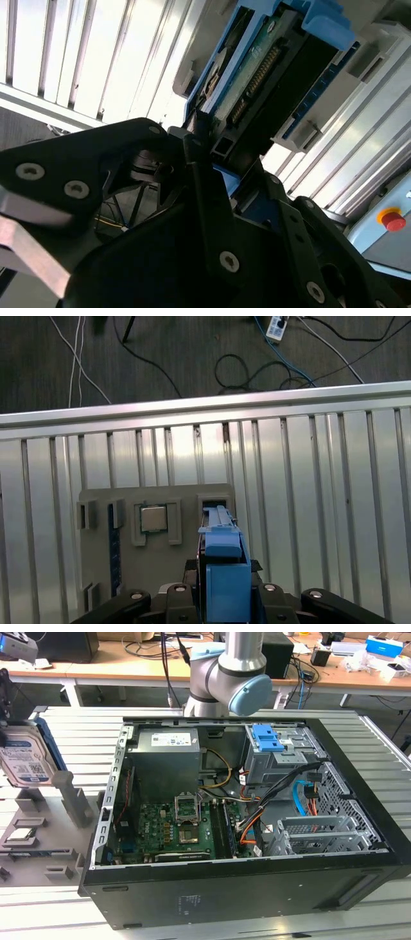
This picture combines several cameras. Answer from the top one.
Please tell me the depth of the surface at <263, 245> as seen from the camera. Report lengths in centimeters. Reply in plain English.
Seen from the camera, the surface at <263, 245> lies at a depth of 8.4 centimeters.

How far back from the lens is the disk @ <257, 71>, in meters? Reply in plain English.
The disk @ <257, 71> has a depth from the camera of 0.108 meters.

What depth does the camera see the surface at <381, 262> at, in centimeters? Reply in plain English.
In camera coordinates, the surface at <381, 262> has a depth of 46.8 centimeters.

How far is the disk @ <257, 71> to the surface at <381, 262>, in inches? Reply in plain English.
The disk @ <257, 71> and the surface at <381, 262> are 20.9 inches apart.

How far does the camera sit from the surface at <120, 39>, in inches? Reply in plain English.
The depth of the surface at <120, 39> is 12.0 inches.

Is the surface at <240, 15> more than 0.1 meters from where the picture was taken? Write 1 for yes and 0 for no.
1

